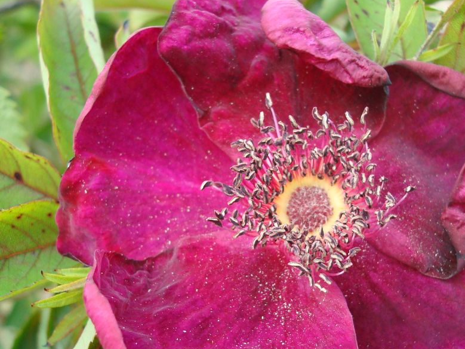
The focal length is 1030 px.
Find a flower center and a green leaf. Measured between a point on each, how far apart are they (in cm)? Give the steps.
Flower center: pixel (308, 192), depth ≈ 15.7 cm
Green leaf: pixel (68, 58), depth ≈ 14.6 cm
Gap across the image ≈ 3.9 cm
Depth gap = 15.7 - 14.6 = 1.1 cm
Total distance = sqrt(gap across the image^2 + depth gap^2) = sqrt(3.9^2 + 1.1^2) = 4.1 cm
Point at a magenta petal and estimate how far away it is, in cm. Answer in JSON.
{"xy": [233, 334], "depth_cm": 13.2}
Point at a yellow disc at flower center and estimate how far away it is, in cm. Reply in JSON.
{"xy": [310, 204], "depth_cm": 15.5}
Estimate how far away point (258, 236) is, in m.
0.14
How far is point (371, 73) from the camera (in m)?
0.13
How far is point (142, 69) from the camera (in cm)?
13.7
